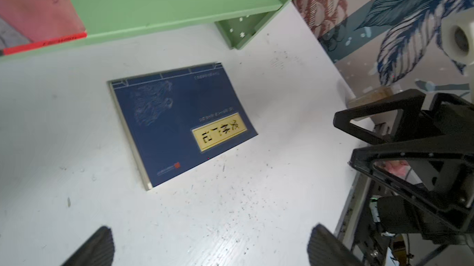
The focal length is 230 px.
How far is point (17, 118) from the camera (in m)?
0.229
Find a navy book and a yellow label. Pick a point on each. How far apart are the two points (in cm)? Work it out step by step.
Navy book: at (185, 120), depth ≈ 31.7 cm
Yellow label: at (213, 133), depth ≈ 33.1 cm
Gap in the image plane ≈ 4.2 cm
Depth gap = 33.1 − 31.7 = 1.4 cm
Distance = √(gap in the image plane² + depth gap²) = √(4.2² + 1.4²) = 4.4 cm
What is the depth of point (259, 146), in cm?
38.5
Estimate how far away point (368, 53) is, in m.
0.639
